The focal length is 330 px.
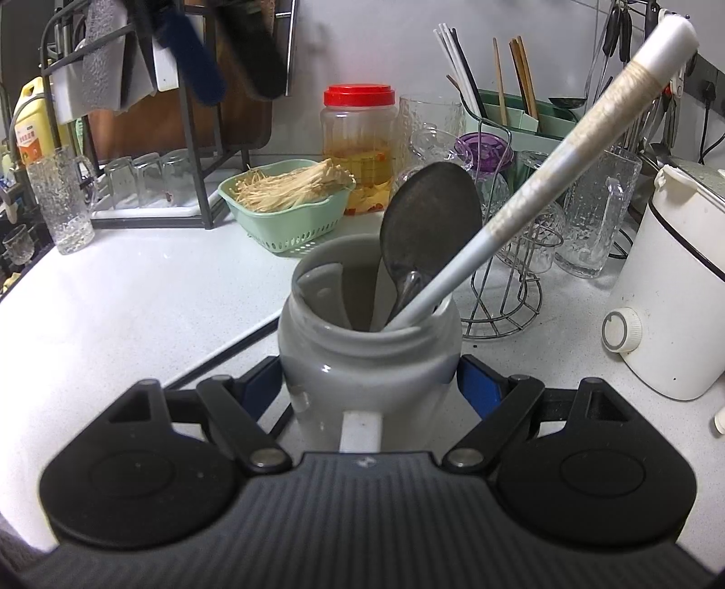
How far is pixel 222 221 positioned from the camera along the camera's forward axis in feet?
1.38

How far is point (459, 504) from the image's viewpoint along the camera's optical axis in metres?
0.04

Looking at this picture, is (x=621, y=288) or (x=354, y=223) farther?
(x=354, y=223)

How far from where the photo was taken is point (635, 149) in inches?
13.03

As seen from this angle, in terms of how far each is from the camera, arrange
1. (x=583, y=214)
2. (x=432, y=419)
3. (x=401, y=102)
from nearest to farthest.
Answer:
(x=432, y=419) < (x=583, y=214) < (x=401, y=102)

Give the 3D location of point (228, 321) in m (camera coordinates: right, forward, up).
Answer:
(-0.122, 0.277, -0.038)

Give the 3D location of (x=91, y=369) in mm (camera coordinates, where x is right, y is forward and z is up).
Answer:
(-248, 218, -82)

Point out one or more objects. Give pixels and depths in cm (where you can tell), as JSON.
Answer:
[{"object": "dull metal spoon", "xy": [431, 218], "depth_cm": 10.6}, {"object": "black wire dish rack", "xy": [190, 136]}, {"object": "holder", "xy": [369, 363], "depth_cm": 10.6}, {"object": "white handle", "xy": [567, 154], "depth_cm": 5.4}]

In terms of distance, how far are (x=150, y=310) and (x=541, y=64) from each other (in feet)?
1.90

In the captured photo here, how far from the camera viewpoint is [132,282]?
31.4 cm

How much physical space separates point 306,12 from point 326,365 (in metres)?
0.48

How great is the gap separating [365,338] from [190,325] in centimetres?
23.3

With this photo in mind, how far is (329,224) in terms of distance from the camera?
0.37 meters

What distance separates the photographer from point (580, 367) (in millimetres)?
242

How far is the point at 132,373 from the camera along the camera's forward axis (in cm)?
22.3

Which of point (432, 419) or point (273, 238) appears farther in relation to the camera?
point (273, 238)

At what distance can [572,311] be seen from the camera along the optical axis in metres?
0.30

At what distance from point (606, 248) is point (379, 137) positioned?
295 mm
